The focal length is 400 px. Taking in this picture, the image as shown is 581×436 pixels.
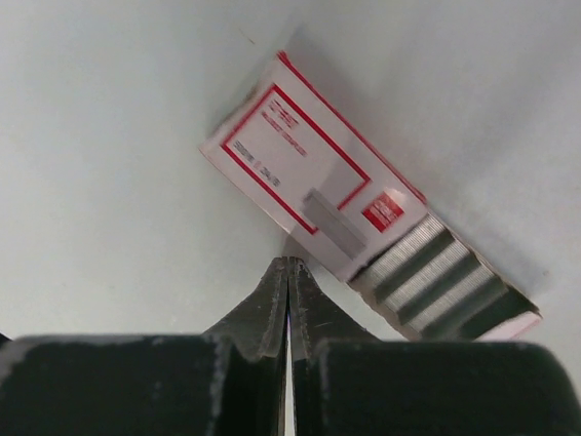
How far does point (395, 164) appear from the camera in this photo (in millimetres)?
132

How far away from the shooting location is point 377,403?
3.1cm

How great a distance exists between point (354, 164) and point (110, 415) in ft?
0.337

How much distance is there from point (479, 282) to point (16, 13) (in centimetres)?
18.1

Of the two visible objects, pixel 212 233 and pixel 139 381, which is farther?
pixel 212 233

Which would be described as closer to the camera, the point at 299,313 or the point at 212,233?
the point at 299,313

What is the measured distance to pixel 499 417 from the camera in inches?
1.19

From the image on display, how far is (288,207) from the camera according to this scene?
0.422 ft

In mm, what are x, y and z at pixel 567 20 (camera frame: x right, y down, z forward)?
(78, -56, 112)

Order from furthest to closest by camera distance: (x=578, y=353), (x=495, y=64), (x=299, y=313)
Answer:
(x=578, y=353)
(x=495, y=64)
(x=299, y=313)

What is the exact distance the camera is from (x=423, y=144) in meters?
0.128

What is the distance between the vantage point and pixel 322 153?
0.123 metres

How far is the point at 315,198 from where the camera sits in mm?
127

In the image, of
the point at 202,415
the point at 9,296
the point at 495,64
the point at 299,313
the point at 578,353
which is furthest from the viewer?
the point at 9,296

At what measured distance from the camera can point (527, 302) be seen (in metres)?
0.133

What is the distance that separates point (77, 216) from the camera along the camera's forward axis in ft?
0.512

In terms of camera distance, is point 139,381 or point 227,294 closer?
point 139,381

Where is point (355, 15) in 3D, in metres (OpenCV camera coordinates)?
(0.019, -0.060, 0.120)

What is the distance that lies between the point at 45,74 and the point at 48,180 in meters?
0.039

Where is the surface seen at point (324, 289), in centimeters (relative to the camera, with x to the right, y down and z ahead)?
(1.3, 2.7, 15.0)

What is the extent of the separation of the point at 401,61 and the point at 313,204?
51mm

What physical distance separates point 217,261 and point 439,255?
0.080 metres

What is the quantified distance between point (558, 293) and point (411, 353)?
13.4 centimetres
